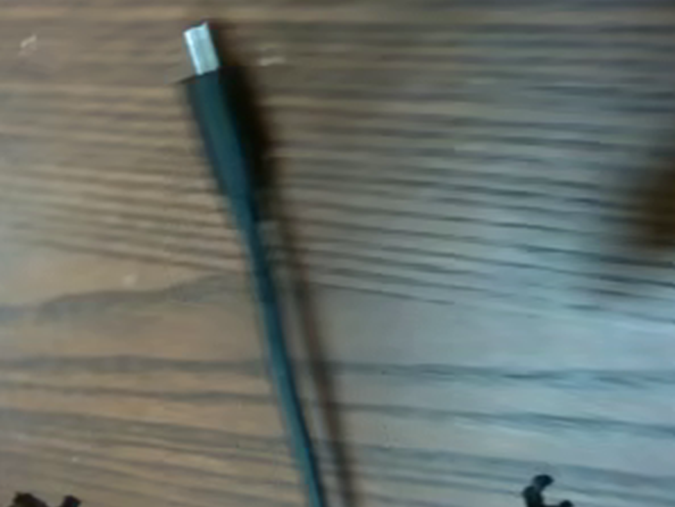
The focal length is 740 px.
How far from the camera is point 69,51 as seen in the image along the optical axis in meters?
0.13

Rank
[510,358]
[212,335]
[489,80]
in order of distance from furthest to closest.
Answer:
[212,335], [510,358], [489,80]

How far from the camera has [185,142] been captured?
131mm

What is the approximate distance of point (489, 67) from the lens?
0.10 meters

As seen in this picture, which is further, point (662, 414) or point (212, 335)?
point (212, 335)

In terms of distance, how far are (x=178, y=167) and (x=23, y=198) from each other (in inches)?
1.71

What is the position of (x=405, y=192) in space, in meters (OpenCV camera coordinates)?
(0.011, -0.010, 0.119)

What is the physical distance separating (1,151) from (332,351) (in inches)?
3.16

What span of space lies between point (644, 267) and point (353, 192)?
4.6cm

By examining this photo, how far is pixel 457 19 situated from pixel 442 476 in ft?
0.29

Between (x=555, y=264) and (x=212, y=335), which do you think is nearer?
(x=555, y=264)

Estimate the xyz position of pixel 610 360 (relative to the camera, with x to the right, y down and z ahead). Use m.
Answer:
(0.043, 0.017, 0.119)

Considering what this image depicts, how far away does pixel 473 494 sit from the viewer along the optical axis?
0.15 m

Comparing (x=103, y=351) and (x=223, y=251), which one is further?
(x=103, y=351)

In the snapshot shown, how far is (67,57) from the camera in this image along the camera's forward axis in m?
0.13

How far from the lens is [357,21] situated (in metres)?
0.11

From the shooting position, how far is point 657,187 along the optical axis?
4.07 inches

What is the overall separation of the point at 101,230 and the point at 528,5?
9.5 centimetres

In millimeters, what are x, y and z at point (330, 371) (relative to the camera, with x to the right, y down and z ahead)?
(-2, 23, 145)

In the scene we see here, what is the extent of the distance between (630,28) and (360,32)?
3.6 cm

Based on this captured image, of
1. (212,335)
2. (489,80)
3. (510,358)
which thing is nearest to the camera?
(489,80)

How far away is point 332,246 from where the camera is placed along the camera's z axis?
12.9 cm

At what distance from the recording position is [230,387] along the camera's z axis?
159 millimetres
